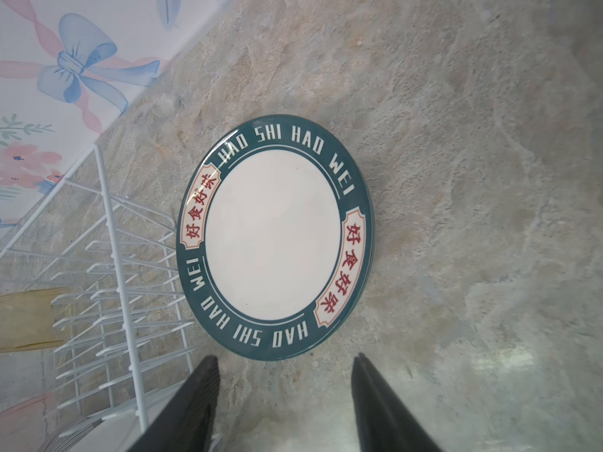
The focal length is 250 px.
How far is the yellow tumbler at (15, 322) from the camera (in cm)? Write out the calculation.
Physical size ≈ 7.3 cm
Edge pixels: (12, 293), (18, 351)
Size in the image = √((18 - 12)² + (351 - 293)²) = 58 px
Distance from the camera = focal length · physical size / size in the image = 250 · 7.3 / 58 = 31.5 cm
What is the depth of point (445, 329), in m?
0.181
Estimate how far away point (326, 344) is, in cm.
22.0
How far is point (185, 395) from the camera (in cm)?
7.3
